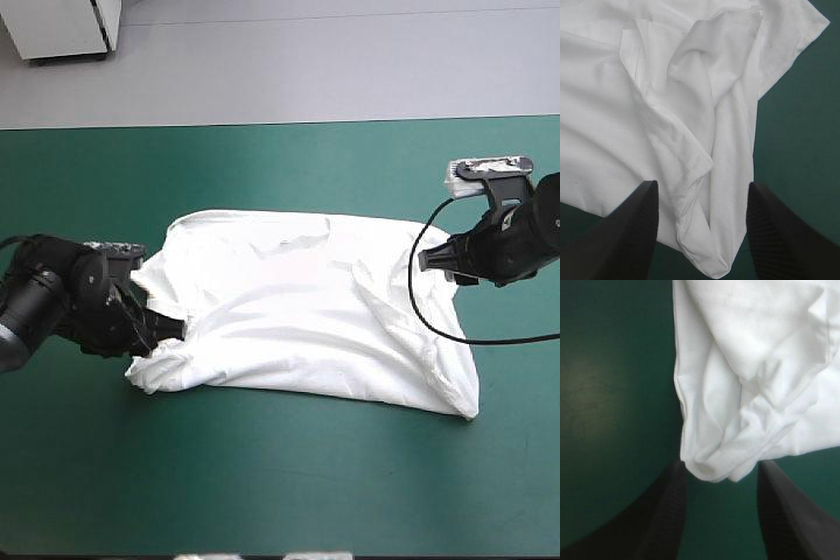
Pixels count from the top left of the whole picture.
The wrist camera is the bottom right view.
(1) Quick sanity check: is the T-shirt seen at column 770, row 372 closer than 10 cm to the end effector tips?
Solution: yes
